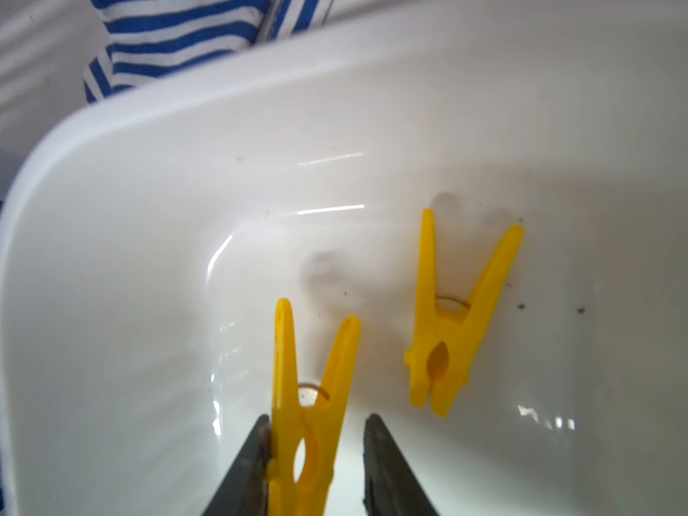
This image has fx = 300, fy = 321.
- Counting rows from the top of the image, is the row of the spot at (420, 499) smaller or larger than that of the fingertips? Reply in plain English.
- The row number is larger for the spot at (420, 499).
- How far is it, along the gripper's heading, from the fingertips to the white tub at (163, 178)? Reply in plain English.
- Depth-wise, along the approach, the white tub at (163, 178) lies in front of the fingers by 1.5 centimetres.
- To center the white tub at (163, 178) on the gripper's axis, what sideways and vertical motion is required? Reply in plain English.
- The alignment correction needed for the white tub at (163, 178) in the tool frame is 4.0 centimetres left and 7.0 centimetres up.
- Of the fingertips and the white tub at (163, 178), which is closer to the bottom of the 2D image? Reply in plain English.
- The fingertips are nearer the bottom of the 2D image than the white tub at (163, 178).
